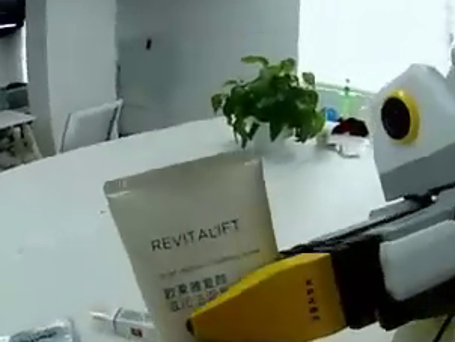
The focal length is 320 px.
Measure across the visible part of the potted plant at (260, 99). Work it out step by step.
Real size ≈ 37.7 cm
Endpoints: (211, 105), (318, 94)
Size in the image = sqrt((318 - 211)^2 + (105 - 94)^2) = 108 px
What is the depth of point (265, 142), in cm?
109.1
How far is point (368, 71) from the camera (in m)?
2.11
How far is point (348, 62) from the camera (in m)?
2.18
